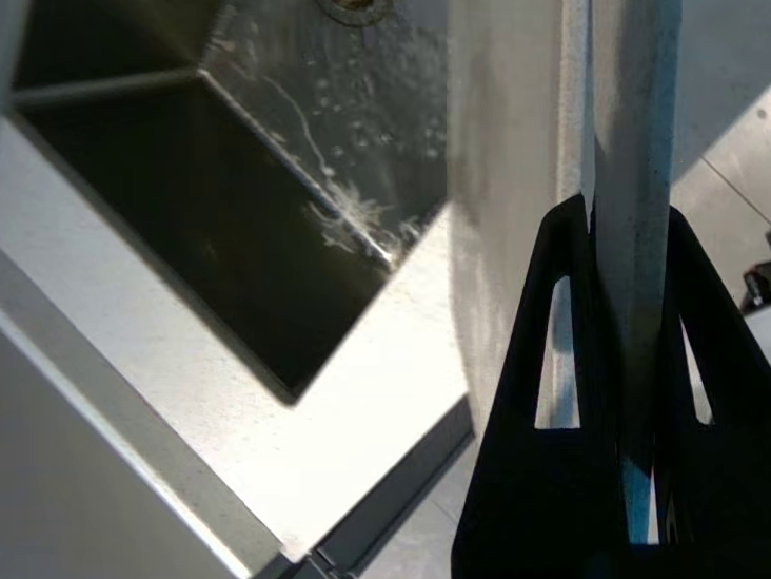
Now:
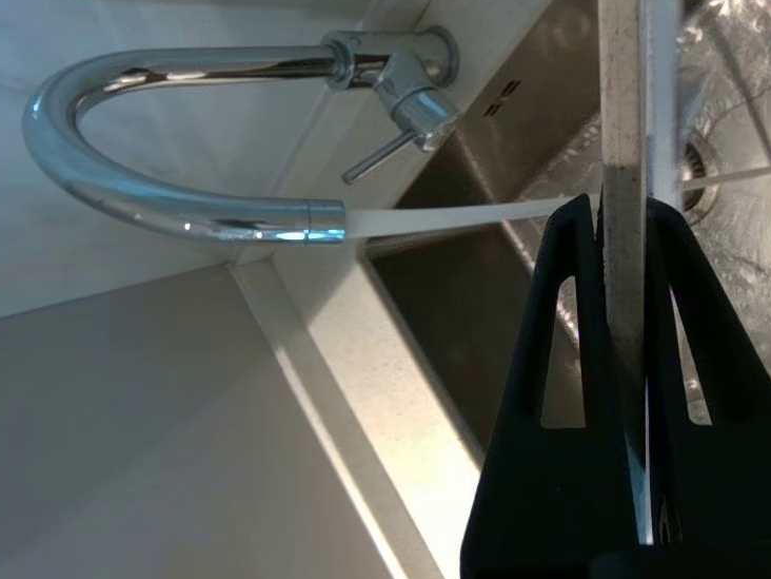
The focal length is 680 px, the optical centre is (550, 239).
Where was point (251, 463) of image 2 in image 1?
out of view
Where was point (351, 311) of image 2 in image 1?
[16, 181]
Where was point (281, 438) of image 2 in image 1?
out of view
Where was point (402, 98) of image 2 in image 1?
out of view
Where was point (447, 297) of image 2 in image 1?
[140, 155]
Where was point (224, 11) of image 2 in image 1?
out of view
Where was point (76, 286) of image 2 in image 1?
out of view
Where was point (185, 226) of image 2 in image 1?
out of view
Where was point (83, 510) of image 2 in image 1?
out of view
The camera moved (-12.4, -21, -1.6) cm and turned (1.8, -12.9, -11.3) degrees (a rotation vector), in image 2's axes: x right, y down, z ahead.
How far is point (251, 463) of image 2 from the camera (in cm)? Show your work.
Same point in image 1: out of view, so can't triangulate
Estimated depth ≈ 81.0 cm
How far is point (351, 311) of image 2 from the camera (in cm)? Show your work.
Same point in image 1: (16, 181)
Lens distortion: too large to triangulate
Estimated depth ≈ 81.2 cm
